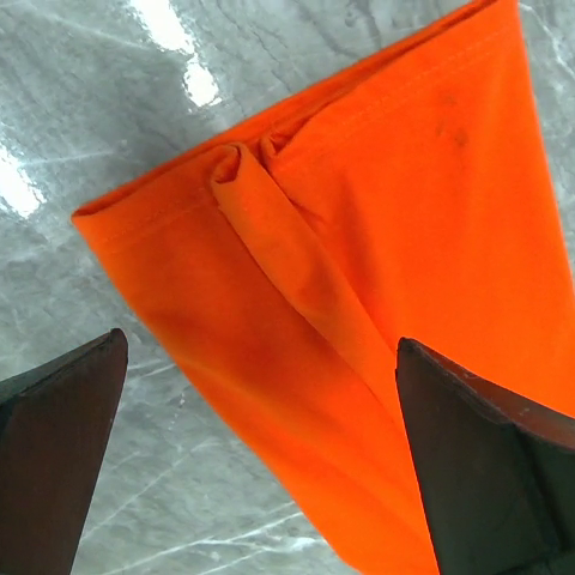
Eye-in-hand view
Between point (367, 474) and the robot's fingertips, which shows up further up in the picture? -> The robot's fingertips are further up in the picture.
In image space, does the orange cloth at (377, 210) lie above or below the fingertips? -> In the image, the orange cloth at (377, 210) is above the fingertips.
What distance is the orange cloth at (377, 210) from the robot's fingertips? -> I estimate 10.2 centimetres.
